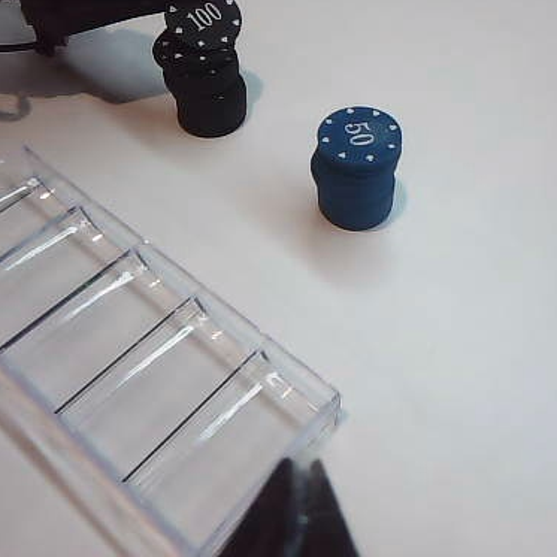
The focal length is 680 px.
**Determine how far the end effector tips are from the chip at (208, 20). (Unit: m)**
0.302 meters

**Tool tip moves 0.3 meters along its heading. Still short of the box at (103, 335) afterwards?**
no

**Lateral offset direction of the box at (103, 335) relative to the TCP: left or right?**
left

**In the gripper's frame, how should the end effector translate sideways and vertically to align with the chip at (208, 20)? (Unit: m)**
left: 0.079 meters, down: 0.026 meters

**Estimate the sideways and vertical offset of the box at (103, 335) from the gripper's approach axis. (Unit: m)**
left: 0.109 meters, down: 0.127 meters

